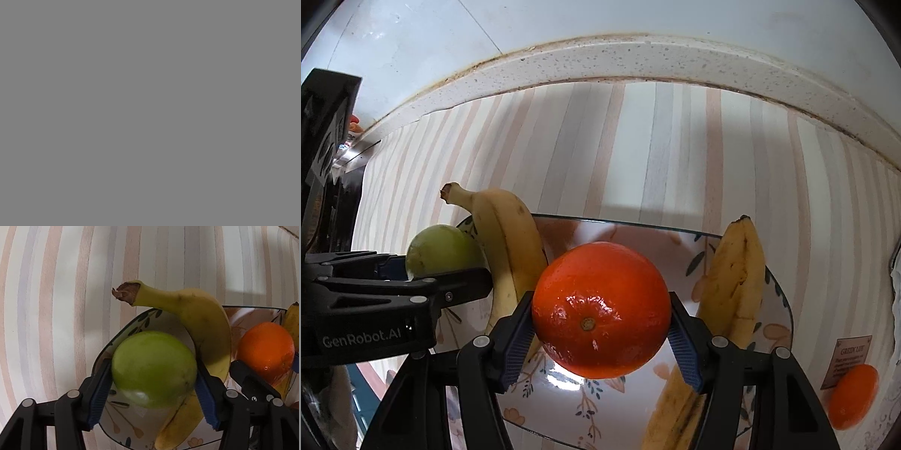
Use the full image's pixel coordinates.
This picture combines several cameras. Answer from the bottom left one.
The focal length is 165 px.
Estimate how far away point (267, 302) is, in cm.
17.9
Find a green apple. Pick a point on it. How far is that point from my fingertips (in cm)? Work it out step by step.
Where the fingertips would meet: at (151, 361), depth ≈ 13.1 cm
Green apple: at (154, 370), depth ≈ 7.9 cm
Ahead = object depth − fingertip depth = 7.9 − 13.1 = -5.2 cm
Right of the fingertips ≈ 0.2 cm
Down from the fingertips ≈ -0.9 cm
Total distance = √(ahead² + right² + down²) = √((-5.2)² + 0.2² + (-0.9)²) = 5.3 cm
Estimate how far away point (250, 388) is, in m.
0.10
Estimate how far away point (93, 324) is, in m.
0.14
